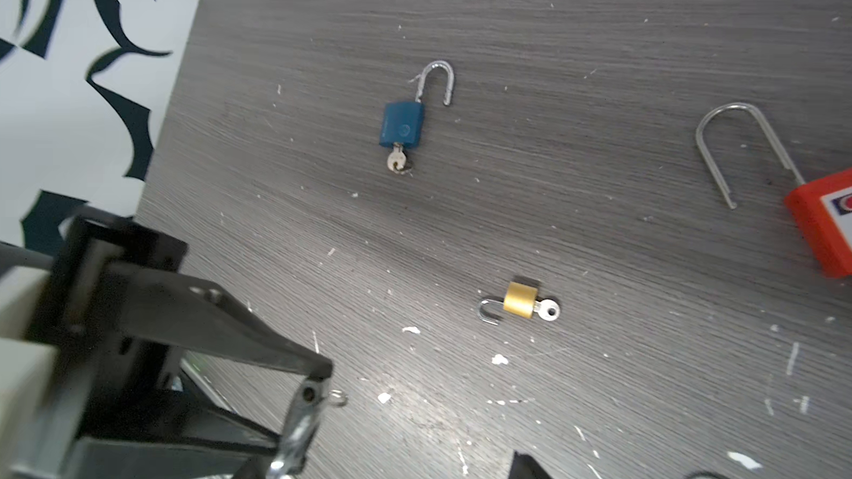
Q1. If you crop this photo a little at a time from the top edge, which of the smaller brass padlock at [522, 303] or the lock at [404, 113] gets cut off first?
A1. the lock

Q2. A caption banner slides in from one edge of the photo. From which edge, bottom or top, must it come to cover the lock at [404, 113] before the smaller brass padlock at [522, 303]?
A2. top

